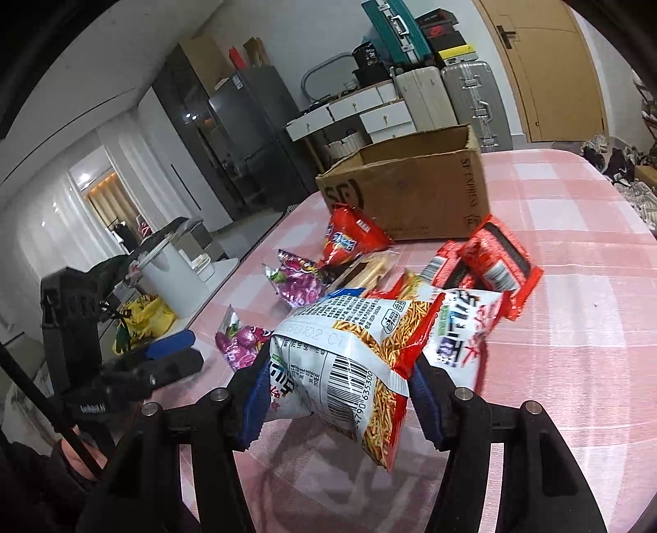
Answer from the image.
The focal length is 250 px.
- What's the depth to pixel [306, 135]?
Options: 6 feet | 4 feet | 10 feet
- 6 feet
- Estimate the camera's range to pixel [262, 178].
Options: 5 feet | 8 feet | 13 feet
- 8 feet
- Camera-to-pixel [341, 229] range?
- 1 foot
